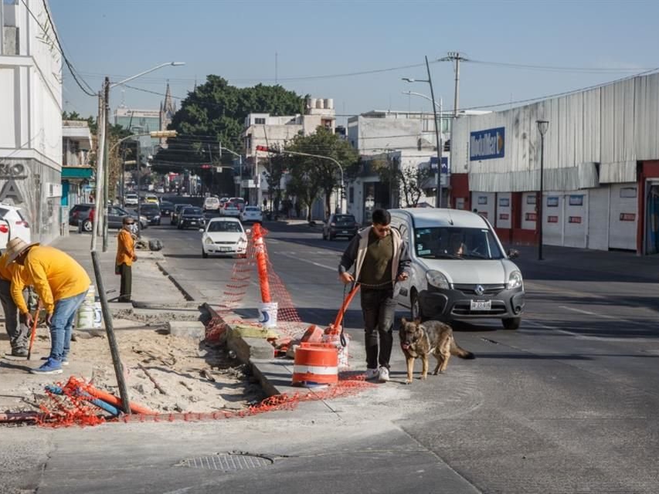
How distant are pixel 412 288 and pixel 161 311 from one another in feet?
15.9

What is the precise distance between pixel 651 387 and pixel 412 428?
11.6 feet

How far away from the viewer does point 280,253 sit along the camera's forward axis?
42.0m

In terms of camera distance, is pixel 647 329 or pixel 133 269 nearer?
pixel 647 329

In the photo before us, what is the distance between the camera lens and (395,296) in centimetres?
1097

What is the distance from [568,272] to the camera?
34.5 m

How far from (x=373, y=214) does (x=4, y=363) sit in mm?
4553

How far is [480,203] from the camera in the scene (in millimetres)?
59710

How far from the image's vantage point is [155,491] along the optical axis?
262 inches

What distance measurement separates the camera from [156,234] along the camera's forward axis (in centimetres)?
6181

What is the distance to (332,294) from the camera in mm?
22860

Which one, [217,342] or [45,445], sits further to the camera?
[217,342]

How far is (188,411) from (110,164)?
71997 mm

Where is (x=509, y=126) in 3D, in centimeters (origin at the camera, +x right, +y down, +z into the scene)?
(978, -653, 5443)

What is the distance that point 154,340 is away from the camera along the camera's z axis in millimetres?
15094

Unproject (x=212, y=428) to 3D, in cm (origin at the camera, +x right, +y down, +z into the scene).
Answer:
(-102, 158, 871)

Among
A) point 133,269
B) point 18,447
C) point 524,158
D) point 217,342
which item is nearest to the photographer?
point 18,447

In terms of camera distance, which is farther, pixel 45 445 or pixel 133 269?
pixel 133 269

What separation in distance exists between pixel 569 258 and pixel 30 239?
21.6m

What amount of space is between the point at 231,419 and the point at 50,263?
3.19m

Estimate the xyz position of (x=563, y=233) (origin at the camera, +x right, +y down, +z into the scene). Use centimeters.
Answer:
(1132, -65, 4847)

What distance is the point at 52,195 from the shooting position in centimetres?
4459

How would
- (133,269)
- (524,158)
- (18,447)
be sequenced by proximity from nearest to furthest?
(18,447) < (133,269) < (524,158)
